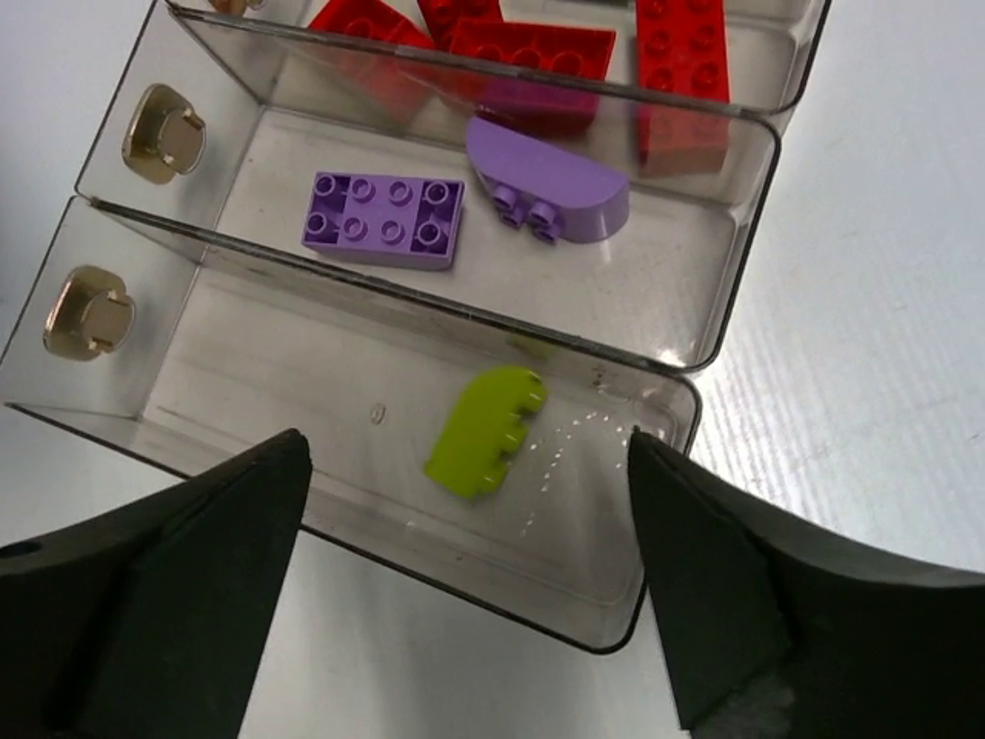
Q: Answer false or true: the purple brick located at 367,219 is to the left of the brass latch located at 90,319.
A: false
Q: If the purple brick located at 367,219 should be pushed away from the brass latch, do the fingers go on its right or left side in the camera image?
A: left
